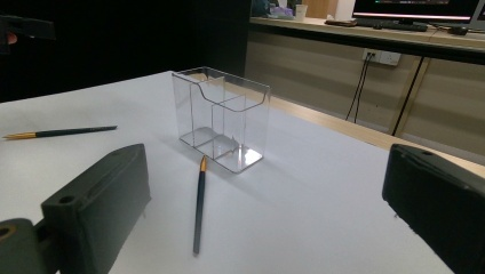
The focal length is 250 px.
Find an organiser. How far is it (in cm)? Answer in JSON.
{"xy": [236, 113], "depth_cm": 26.7}
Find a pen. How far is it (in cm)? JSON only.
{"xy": [49, 134], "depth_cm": 36.5}
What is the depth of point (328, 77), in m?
1.49
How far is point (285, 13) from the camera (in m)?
1.90
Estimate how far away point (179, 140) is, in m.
0.37
